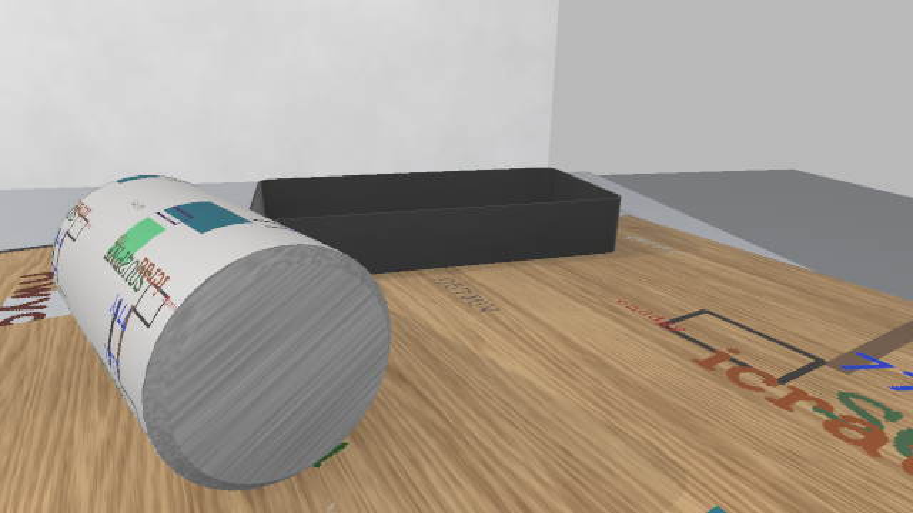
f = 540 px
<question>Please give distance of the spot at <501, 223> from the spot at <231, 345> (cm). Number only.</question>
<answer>19.8</answer>
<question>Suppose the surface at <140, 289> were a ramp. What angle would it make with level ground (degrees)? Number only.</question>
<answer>48</answer>
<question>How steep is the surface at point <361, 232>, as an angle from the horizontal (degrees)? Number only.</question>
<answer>90</answer>
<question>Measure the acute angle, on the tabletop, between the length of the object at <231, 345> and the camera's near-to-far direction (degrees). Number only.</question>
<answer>44</answer>
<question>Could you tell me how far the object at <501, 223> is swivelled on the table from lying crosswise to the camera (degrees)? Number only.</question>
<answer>16</answer>
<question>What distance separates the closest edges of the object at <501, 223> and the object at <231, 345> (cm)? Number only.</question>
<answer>3.0</answer>
